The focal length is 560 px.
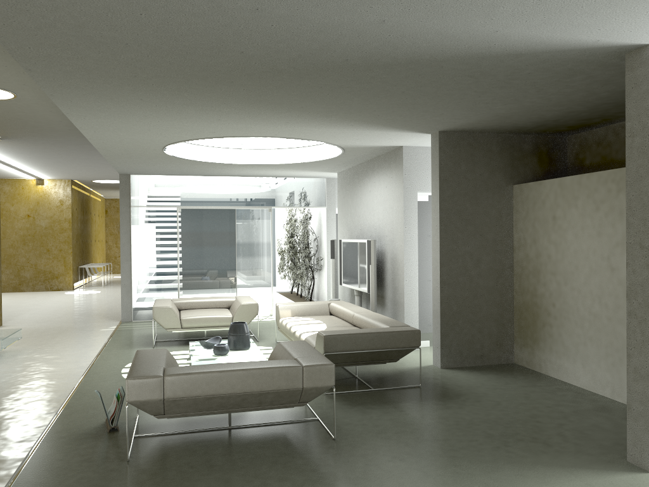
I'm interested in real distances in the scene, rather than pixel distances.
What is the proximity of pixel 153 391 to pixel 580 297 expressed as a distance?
4083mm

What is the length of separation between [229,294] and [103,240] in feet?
49.5

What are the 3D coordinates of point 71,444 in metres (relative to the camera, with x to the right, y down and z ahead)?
(-1.86, 1.48, 4.15)

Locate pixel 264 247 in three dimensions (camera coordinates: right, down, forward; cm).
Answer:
(-116, 8, 1090)

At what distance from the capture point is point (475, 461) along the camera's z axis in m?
3.77

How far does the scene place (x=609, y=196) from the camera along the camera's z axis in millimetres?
5146

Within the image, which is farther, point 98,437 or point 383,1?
point 98,437

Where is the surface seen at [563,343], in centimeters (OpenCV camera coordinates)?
(246, 103, 579)

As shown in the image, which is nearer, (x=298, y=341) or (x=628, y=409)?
(x=628, y=409)

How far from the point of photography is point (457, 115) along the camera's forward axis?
5539mm

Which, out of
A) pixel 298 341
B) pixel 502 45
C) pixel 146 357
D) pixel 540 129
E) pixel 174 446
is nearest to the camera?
pixel 502 45

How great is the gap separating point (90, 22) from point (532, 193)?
4843mm

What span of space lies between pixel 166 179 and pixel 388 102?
6507 mm

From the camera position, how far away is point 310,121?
5.77 meters

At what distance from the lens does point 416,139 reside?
6.94 m

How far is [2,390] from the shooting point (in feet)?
18.5

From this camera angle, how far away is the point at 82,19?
304 cm

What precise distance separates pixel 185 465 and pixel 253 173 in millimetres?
7190

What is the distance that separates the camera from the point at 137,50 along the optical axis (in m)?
3.54

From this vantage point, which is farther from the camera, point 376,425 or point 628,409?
point 376,425

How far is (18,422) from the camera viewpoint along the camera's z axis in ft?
15.4

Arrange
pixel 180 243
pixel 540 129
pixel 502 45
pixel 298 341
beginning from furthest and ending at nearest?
1. pixel 180 243
2. pixel 540 129
3. pixel 298 341
4. pixel 502 45

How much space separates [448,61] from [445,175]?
8.77ft
